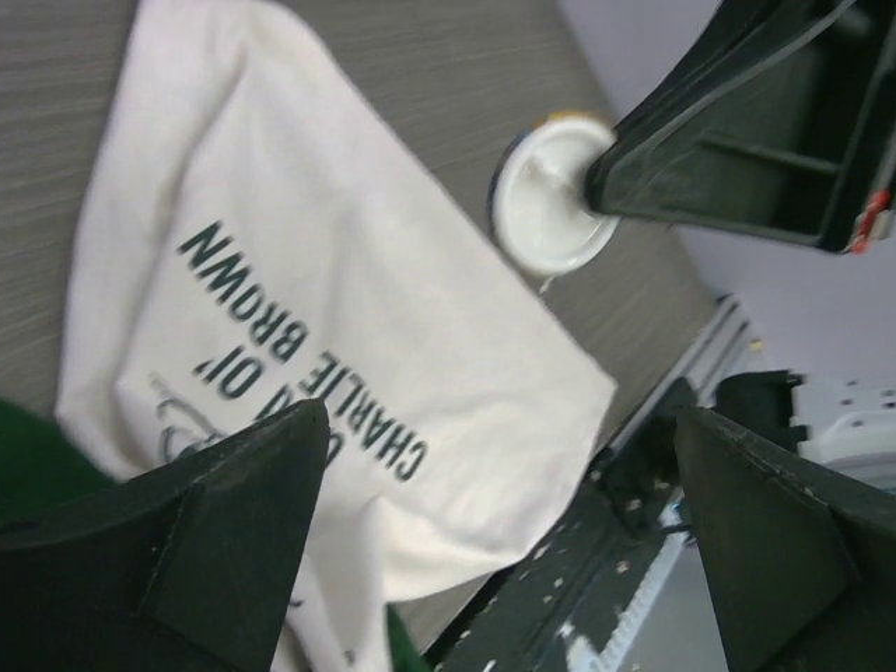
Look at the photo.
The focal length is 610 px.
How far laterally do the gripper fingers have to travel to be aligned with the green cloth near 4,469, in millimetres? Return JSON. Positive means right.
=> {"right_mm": -213}
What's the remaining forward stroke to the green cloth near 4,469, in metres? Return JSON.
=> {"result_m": 0.040}
